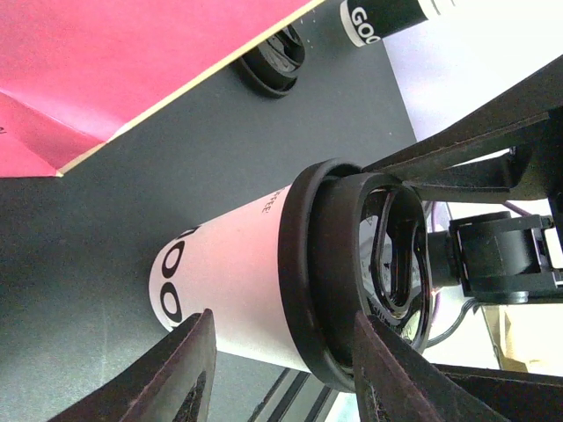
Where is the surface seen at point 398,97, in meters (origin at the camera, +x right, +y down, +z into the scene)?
(0.188, -0.190, 0.563)

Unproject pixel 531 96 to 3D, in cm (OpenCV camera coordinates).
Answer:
(7.5, -3.5, 10.3)

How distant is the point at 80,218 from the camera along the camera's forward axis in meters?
0.158

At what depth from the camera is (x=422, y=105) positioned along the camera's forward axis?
620mm

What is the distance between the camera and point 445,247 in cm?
36.0

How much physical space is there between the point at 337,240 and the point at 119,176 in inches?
5.05

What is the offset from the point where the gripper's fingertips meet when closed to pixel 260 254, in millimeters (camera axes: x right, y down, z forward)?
(-8, -19, 19)

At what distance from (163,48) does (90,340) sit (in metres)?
0.131

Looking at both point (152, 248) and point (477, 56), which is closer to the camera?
point (152, 248)

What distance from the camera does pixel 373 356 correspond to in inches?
3.08

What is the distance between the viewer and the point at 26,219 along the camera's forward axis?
5.60 inches

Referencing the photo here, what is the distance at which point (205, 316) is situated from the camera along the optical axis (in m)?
0.092

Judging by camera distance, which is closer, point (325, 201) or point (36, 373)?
point (325, 201)

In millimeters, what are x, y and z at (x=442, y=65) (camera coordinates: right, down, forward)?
(270, -251, 580)

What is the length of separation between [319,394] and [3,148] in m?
0.252

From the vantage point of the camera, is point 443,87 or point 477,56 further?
point 443,87

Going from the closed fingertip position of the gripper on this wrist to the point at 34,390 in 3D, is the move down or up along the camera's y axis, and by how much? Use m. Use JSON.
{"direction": "down", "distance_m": 0.036}

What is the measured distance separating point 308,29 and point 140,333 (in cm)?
33.9

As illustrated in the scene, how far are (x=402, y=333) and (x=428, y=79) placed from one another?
0.590 m

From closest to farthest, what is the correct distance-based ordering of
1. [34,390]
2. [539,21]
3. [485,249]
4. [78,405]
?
[78,405], [34,390], [485,249], [539,21]

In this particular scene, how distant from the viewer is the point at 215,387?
196mm

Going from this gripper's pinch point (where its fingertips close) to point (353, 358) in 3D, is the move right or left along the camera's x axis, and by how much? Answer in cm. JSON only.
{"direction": "right", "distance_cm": 2.0}

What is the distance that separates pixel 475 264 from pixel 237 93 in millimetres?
266

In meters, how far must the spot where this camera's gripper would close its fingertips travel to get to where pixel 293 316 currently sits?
0.007

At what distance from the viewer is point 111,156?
0.175 meters

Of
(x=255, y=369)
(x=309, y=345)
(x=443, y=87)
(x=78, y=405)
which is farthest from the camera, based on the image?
(x=443, y=87)

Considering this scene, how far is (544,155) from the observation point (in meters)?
0.118
